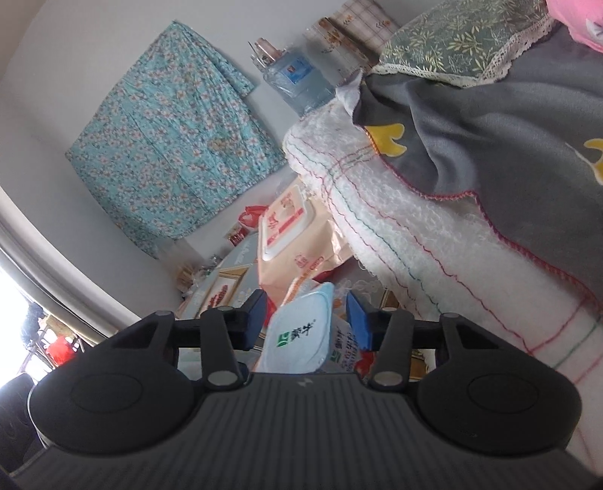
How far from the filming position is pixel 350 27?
1.284 metres

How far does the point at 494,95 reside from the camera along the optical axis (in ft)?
0.698

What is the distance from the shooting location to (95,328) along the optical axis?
51.58 inches

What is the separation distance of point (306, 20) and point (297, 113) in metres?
0.607

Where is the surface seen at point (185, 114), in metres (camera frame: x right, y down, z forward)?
(-0.739, -0.710, 1.538)

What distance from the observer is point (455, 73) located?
27.2 centimetres

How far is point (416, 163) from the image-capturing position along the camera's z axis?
225 millimetres

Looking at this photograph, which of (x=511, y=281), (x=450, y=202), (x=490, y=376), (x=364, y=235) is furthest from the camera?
(x=364, y=235)

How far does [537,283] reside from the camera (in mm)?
89

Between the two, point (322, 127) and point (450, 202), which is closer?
point (450, 202)

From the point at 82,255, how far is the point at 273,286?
1693 mm

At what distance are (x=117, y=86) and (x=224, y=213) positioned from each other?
117.1cm

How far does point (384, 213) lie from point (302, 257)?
0.117 meters

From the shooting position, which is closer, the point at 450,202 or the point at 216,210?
the point at 450,202

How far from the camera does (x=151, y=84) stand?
4.637 ft

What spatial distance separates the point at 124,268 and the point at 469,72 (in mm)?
1981

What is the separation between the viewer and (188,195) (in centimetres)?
175.4

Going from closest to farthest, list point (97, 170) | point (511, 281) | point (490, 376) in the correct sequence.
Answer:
point (490, 376) → point (511, 281) → point (97, 170)

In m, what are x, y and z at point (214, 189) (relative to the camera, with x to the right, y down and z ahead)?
(-0.592, -0.258, 1.767)

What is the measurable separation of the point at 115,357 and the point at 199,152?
178.9 centimetres

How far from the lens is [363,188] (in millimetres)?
234

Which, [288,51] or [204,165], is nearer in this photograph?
[288,51]

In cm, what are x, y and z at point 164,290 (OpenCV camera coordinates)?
(-98.5, 42.8, 177.6)
